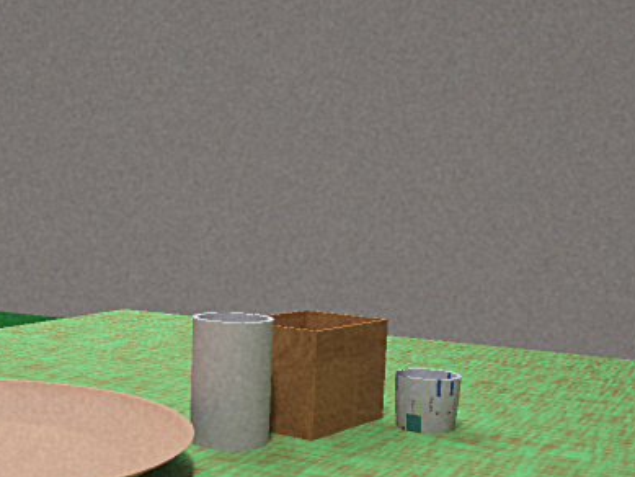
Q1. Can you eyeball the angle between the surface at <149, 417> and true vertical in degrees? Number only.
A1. 60

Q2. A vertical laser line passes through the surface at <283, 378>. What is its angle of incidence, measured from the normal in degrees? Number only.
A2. 90

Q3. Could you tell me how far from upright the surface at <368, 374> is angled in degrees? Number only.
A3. 0

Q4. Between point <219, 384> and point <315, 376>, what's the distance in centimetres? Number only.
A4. 6.5

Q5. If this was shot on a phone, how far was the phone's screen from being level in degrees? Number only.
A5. 88

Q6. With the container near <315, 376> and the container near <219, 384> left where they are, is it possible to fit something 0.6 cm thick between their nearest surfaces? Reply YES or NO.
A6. YES

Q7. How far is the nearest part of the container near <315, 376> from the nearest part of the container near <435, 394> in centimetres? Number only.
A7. 1.3

